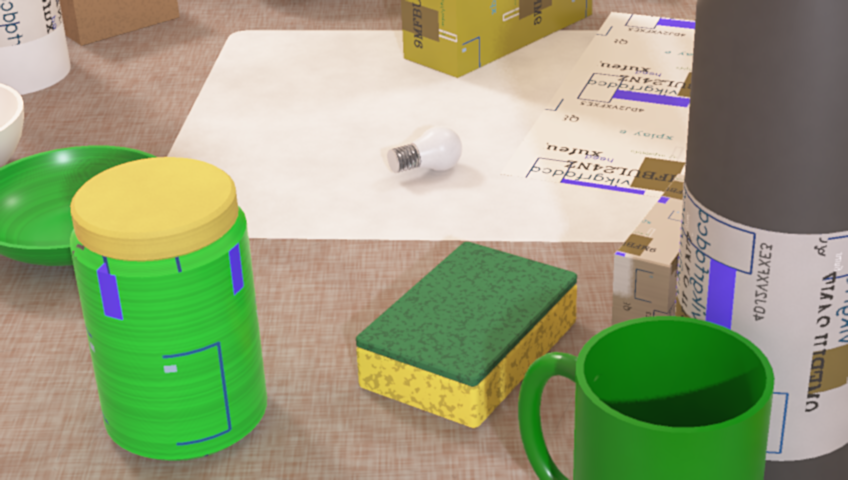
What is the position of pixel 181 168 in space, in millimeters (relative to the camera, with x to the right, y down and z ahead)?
(-116, -34, 673)

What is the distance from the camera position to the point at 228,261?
64.6 cm

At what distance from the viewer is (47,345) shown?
77.9cm

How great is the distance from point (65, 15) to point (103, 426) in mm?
532

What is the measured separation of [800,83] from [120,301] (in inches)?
12.31

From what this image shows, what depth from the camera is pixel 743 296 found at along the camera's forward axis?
22.74 inches

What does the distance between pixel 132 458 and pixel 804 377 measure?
1.065 ft

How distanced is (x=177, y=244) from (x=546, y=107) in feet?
1.470

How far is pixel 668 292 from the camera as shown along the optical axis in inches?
27.60

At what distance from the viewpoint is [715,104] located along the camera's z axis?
0.550 metres

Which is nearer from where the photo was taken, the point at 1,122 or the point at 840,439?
the point at 840,439

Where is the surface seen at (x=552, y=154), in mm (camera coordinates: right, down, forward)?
(87, -58, 953)

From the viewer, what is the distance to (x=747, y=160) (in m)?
0.548

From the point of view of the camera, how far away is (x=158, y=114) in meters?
1.030

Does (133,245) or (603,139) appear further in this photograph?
(603,139)

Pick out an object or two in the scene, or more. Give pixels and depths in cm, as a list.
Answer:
- mug [660,391]: 59.7 cm
- bulb [428,151]: 92.0 cm

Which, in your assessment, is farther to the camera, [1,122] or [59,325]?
[1,122]

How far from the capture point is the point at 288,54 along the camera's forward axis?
111.6 cm
